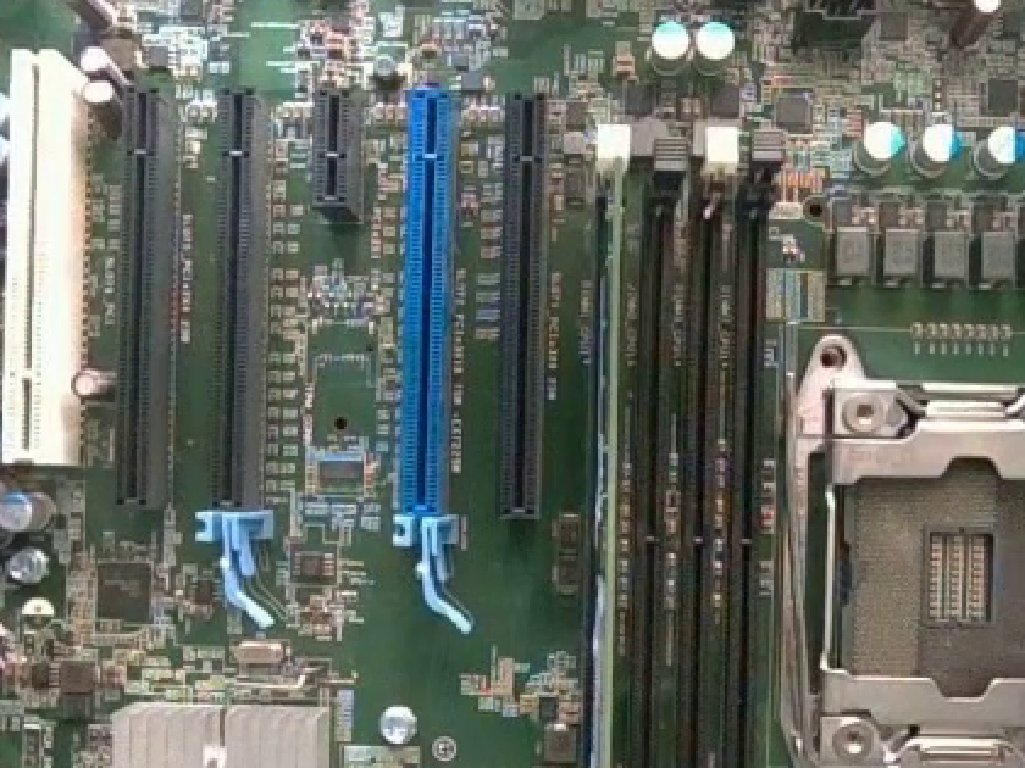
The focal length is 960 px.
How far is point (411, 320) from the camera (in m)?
0.204
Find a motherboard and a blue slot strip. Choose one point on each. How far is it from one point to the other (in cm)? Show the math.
Motherboard: pixel (716, 381), depth ≈ 20.9 cm
Blue slot strip: pixel (423, 522), depth ≈ 19.9 cm
Gap in the image plane ≈ 6.9 cm
Depth gap = 20.9 − 19.9 = 1.0 cm
Distance = √(gap in the image plane² + depth gap²) = √(6.9² + 1.0²) = 7.0 cm
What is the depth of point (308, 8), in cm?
21.2
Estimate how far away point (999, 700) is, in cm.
20.6
